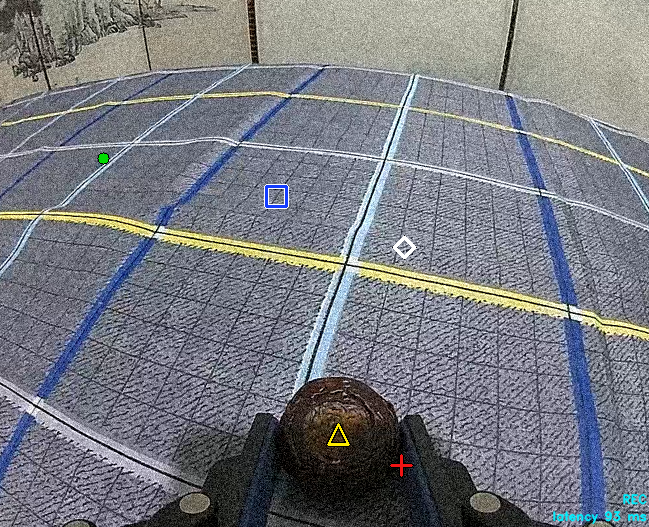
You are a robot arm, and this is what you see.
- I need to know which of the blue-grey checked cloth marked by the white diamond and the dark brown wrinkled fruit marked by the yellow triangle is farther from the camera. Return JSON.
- {"estimate": "blue-grey checked cloth"}
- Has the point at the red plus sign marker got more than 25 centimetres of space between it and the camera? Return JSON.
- {"estimate": false}
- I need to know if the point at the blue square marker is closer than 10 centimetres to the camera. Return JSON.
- {"estimate": false}
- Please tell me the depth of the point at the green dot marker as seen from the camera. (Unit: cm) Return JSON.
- {"estimate_cm": 28.5}
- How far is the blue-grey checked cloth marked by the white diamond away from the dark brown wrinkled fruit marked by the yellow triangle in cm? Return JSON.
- {"estimate_cm": 10.9}
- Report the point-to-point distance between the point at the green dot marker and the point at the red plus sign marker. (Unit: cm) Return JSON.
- {"estimate_cm": 30.8}
